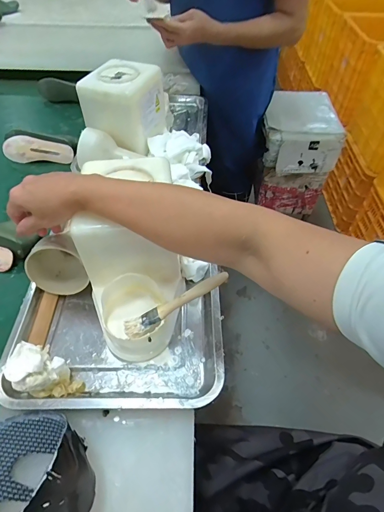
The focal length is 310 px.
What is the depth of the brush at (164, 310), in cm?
40.0
